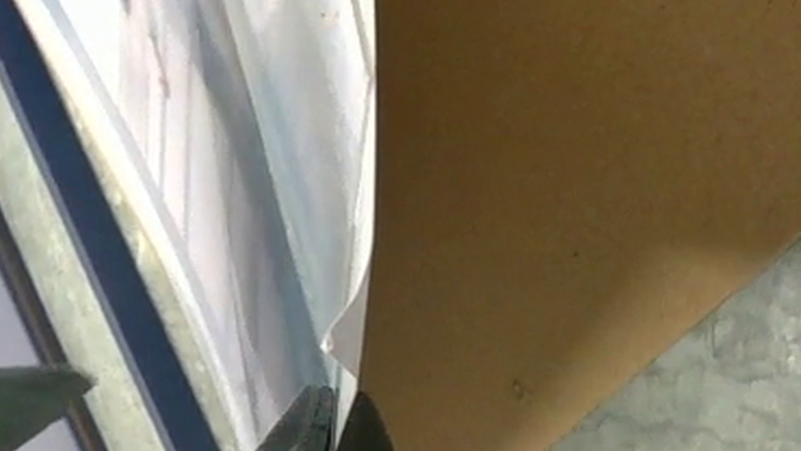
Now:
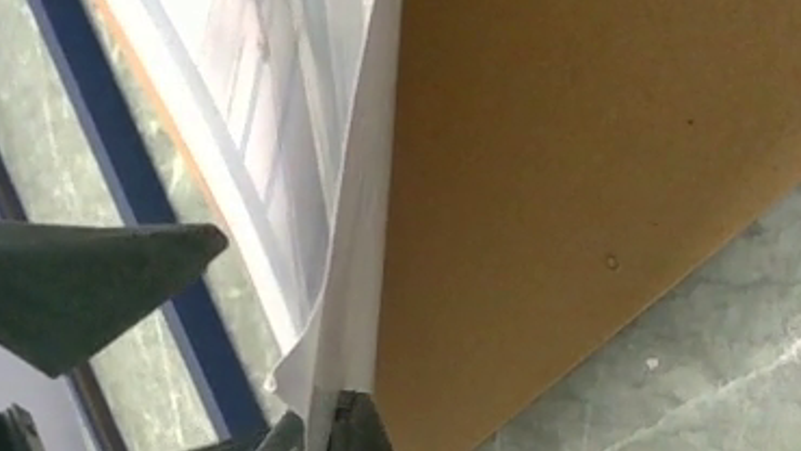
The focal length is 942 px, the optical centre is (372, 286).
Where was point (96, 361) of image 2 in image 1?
[98, 413]
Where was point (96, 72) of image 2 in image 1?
[62, 141]
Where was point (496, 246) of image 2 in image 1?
[414, 356]
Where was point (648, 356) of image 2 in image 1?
out of view
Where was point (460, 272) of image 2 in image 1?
[384, 378]
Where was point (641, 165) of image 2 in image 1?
[536, 293]
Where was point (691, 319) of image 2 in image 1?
out of view
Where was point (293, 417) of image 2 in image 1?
on the gripper
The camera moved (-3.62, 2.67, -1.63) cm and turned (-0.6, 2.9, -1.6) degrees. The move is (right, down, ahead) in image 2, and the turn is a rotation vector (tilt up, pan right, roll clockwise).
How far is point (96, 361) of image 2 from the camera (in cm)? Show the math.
Same point in image 1: (98, 413)
Lens distortion: small
With the camera's turn undone = (98, 413) rotated by (0.6, -2.9, 1.6) degrees = (42, 396)
Shift in x = 42 - 96 = -54 px
Pixels from centre = 42 - 372 = -330 px
Depth = (focal length * move right - pixels from centre * move ahead) / shift = (942 * (-3.62) - (-330) * (-1.63)) / (-54) = (-3410.04 - 537.9) / (-54) = -3947.94 / (-54) = 73.1 cm
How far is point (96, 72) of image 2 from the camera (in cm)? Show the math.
Same point in image 1: (62, 141)
Lens distortion: small
With the camera's turn undone = (62, 141) rotated by (0.6, -2.9, 1.6) degrees = (12, 119)
Shift in x = 12 - 96 = -84 px
Pixels from centre = 12 - 372 = -360 px
Depth = (focal length * move right - pixels from centre * move ahead) / shift = (942 * (-3.62) - (-360) * (-1.63)) / (-84) = (-3410.04 - 586.8) / (-84) = -3996.84 / (-84) = 47.6 cm
